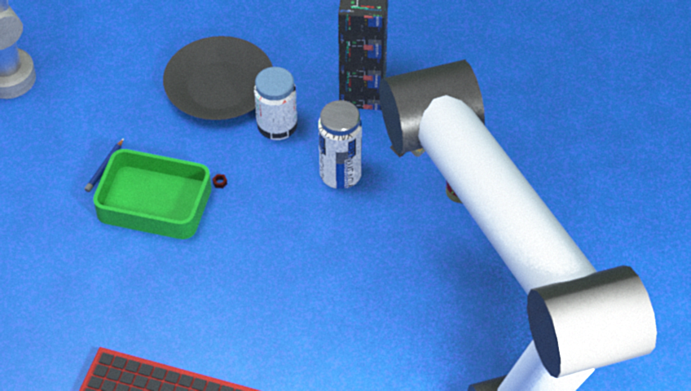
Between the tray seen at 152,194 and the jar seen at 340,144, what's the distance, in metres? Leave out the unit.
0.29

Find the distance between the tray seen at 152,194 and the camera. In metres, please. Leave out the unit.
2.26

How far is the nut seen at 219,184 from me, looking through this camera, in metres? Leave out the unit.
2.27

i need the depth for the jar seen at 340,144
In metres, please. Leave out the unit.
2.18

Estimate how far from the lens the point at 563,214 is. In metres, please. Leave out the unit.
2.24

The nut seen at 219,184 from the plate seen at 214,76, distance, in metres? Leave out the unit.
0.22

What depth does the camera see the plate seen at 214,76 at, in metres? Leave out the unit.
2.40

